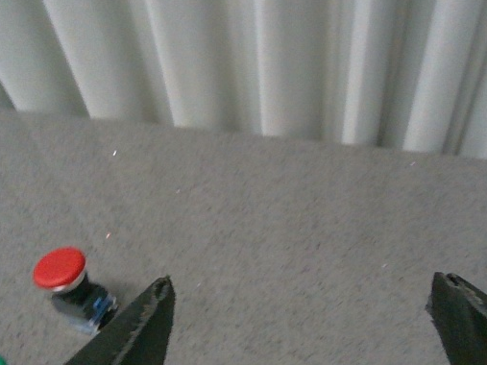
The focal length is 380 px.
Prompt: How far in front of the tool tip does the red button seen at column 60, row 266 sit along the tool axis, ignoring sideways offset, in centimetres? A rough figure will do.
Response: Around 14 centimetres forward.

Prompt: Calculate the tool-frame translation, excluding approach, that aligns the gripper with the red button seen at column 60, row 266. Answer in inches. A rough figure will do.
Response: You'd move 6 inches to the left and 4 inches down.

